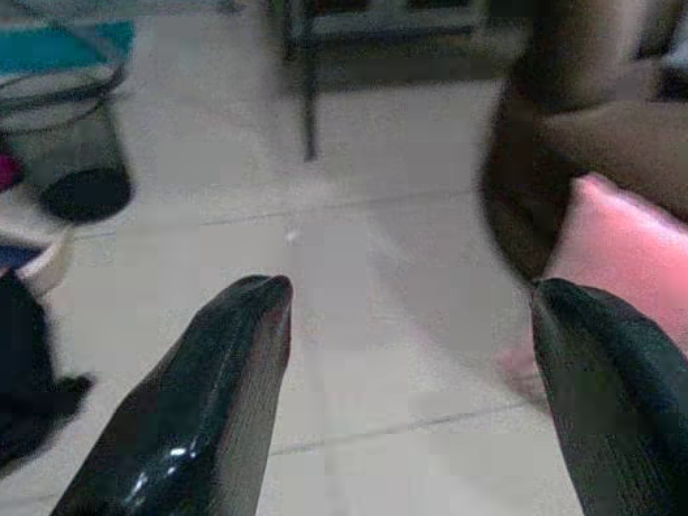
How far does the camera sit from the pillow at (653, 267)? Answer in a sentence. The image puts the pillow at (653, 267) at a depth of 68.9 cm.
Order point (461, 430) and point (213, 399) by distance to the camera: which is closest? Answer in a sentence. From the camera's viewpoint, the closer of point (461, 430) and point (213, 399) is point (213, 399).
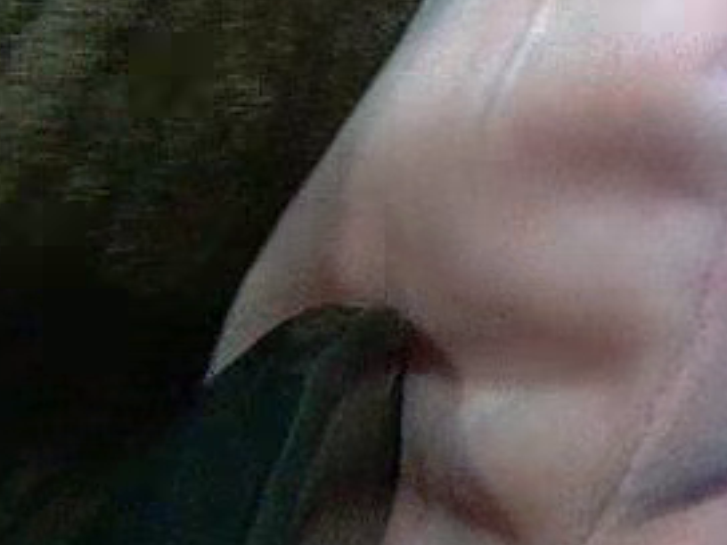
How far does the camera sit from point (247, 287)? Answer in a sentence. The image puts point (247, 287) at a depth of 11.8 cm.
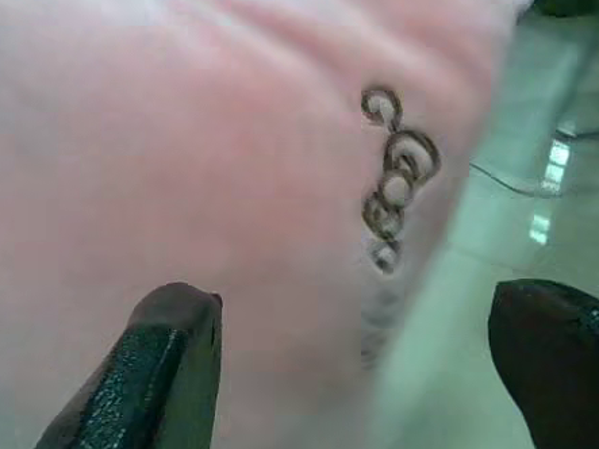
How far does the camera sit from the pink pillow at (130, 142)? Answer in a sentence. The image puts the pink pillow at (130, 142) at a depth of 17.6 cm.
